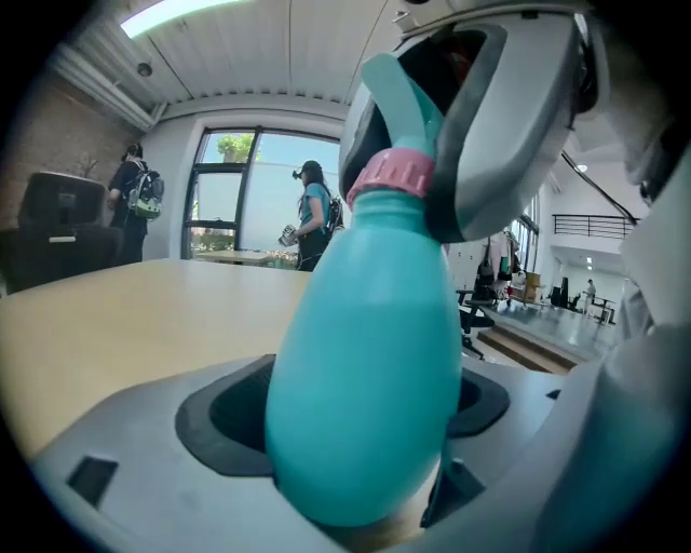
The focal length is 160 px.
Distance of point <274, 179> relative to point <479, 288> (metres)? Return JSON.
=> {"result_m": 3.762}
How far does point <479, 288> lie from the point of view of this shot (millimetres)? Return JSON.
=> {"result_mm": 2495}
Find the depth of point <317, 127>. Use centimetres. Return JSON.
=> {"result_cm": 169.2}
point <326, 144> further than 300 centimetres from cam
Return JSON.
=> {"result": false}
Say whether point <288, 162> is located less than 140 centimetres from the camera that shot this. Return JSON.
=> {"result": false}
